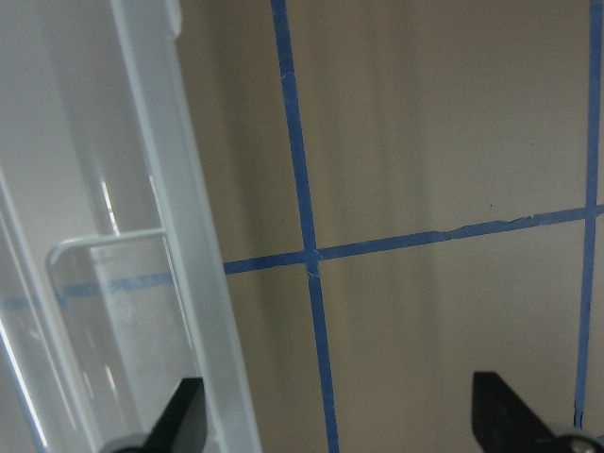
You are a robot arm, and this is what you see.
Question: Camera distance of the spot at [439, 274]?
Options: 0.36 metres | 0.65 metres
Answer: 0.36 metres

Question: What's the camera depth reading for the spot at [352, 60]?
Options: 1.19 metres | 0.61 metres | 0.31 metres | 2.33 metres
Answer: 0.31 metres

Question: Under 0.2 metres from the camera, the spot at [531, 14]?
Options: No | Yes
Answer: No

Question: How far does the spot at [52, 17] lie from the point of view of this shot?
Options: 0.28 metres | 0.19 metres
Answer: 0.28 metres

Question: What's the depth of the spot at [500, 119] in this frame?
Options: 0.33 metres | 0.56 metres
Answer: 0.33 metres

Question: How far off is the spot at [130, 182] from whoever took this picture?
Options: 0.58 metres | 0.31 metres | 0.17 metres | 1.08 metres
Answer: 0.31 metres

